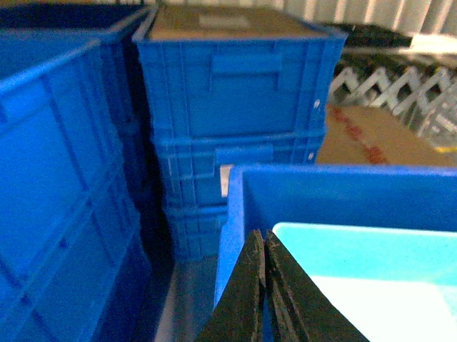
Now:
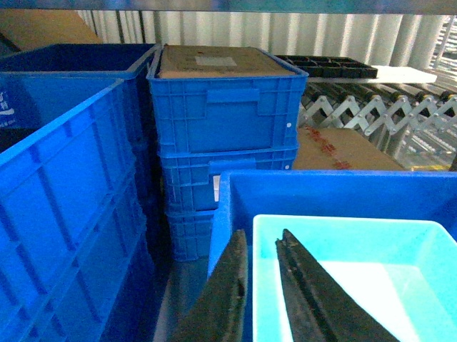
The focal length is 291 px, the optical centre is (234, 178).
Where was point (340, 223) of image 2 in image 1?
[387, 236]
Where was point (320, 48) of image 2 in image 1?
[342, 12]
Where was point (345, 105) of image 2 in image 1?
[373, 79]
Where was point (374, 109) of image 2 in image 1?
[406, 84]
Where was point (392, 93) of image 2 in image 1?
[428, 66]
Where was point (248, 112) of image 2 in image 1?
[266, 86]
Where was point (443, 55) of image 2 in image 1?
out of view
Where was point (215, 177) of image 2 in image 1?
[222, 169]
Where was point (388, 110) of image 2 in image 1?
[423, 86]
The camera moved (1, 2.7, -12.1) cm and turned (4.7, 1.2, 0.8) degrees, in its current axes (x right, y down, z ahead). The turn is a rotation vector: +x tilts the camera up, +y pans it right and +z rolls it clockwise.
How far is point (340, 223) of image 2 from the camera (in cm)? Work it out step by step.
Match in image 1: (387, 236)
Lens distortion: small
Corrected for the turn = (387, 236) rotated by (-4.7, -1.2, -0.8) degrees = (383, 258)
Shift in x = 383 - 340 = 43 px
Pixels from centre = 383 - 234 = 149 px
Depth = (focal length * move right - pixels from centre * move ahead) / shift = (291 * 1 - 149 * (-12.1)) / 43 = (291 - (-1802.9)) / 43 = 2093.9 / 43 = 48.7 cm
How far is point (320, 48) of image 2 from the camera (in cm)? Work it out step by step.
Match in image 1: (342, 12)
Lens distortion: small
Corrected for the turn = (342, 12) rotated by (-4.7, -1.2, -0.8) degrees = (329, 42)
Shift in x = 329 - 320 = 9 px, too small to triangulate
Estimated depth ≈ 160.6 cm
